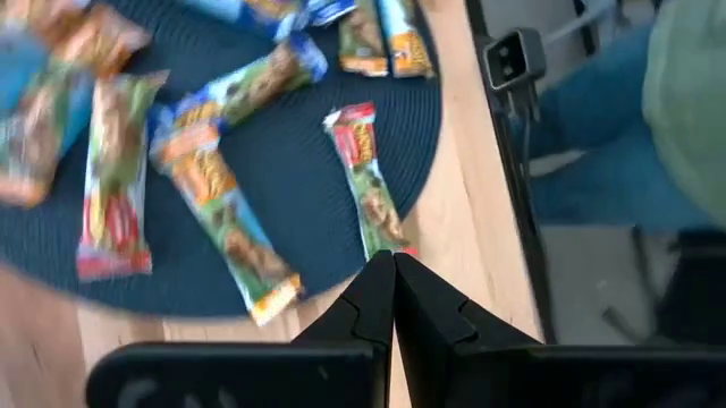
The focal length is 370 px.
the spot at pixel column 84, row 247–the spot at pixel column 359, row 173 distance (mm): 183
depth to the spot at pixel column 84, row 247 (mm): 214
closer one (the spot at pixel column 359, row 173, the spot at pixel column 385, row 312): spot at pixel column 385, row 312
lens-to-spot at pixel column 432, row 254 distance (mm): 317
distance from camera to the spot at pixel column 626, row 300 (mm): 1591
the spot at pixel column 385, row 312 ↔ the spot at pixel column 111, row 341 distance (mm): 232
